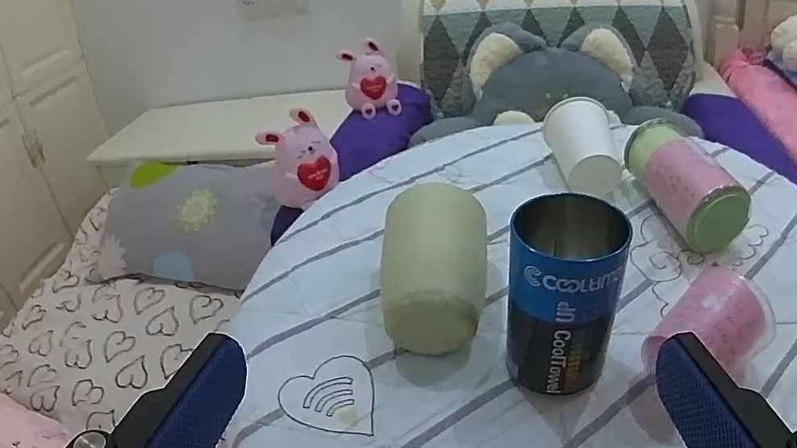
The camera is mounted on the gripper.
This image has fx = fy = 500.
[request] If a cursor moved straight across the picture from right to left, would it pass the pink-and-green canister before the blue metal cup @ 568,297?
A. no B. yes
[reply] B
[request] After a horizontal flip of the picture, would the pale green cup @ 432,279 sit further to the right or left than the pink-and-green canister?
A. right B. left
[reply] A
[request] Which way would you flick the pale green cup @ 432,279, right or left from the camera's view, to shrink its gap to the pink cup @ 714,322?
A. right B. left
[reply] A
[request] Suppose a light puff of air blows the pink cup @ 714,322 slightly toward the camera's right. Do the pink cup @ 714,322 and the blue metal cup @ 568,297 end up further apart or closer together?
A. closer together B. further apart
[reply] B
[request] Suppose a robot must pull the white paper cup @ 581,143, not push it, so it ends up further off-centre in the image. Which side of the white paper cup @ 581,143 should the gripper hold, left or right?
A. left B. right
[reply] B
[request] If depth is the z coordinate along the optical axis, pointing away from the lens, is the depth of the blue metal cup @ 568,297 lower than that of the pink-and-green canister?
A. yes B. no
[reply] A
